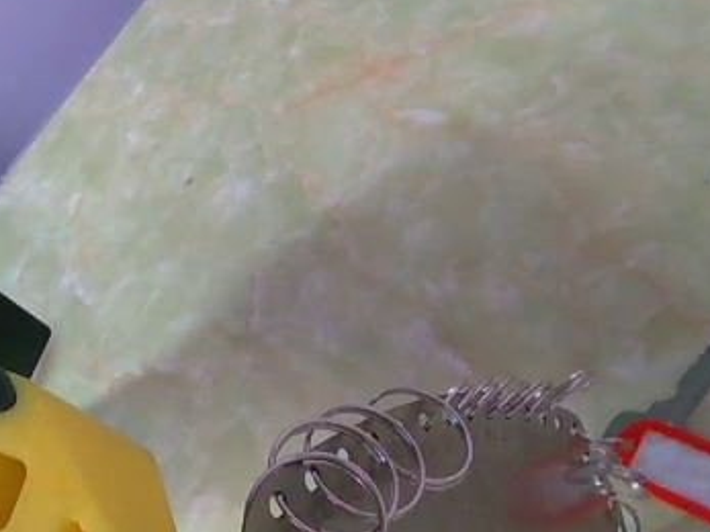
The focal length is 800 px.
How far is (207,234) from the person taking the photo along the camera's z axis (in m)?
0.412

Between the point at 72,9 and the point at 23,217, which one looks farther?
the point at 72,9

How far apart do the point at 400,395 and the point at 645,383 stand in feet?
0.294

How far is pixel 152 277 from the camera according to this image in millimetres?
421

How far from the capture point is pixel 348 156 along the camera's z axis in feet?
1.248

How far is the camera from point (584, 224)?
0.974 feet

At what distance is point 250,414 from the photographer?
342 millimetres

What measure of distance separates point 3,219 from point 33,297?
9.6 centimetres

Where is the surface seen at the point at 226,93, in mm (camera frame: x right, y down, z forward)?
(-75, -100, 460)

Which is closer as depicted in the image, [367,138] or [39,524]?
[39,524]

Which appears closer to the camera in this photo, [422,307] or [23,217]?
[422,307]

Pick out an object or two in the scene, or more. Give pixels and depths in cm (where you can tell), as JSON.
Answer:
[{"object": "keyring", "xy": [359, 469]}, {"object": "red-tagged key", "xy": [692, 481], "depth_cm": 23.9}]

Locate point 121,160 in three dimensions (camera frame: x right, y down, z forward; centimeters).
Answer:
(-14.5, -6.5, 49.0)

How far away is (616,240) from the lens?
0.287 m

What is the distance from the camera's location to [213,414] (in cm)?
35.4

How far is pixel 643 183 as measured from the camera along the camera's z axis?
292 mm

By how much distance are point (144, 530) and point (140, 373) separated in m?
0.295

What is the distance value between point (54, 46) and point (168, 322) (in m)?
0.349
